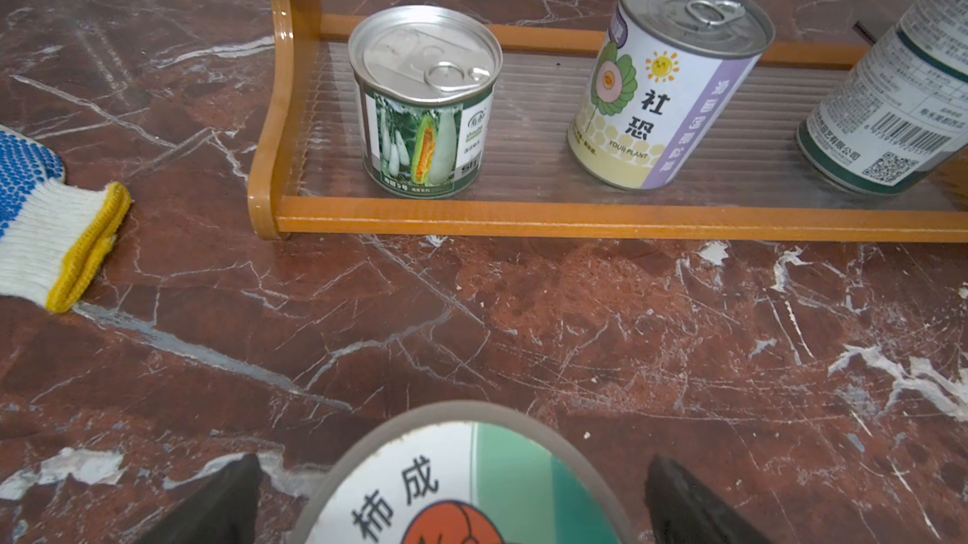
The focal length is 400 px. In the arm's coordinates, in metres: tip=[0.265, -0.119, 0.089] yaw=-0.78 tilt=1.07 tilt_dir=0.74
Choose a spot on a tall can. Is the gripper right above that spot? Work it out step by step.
Tall can: at (916, 82)
Where the gripper would land: (449, 479)
Offset right in the picture ≈ 0.255 m
Offset up in the picture ≈ 0.180 m
Picture right, in the arm's axes = (cos(yaw), sin(yaw)) = (cos(-0.78), sin(-0.78)) = (0.711, -0.703)
Picture up, in the arm's axes = (-sin(yaw), cos(yaw)) = (0.703, 0.711)
Move = offset right * picture right + offset up * picture up = 0.255 * (0.711, -0.703) + 0.180 * (0.703, 0.711) = (0.308, -0.051) m
Goal = tip + move = (0.265, -0.119) + (0.308, -0.051) = (0.573, -0.170) m
Distance to move = sqrt(0.308^2 + (-0.051)^2) = 0.312 m
Lined up (within 0.02 m)? 0.312 >= 0.02, so no
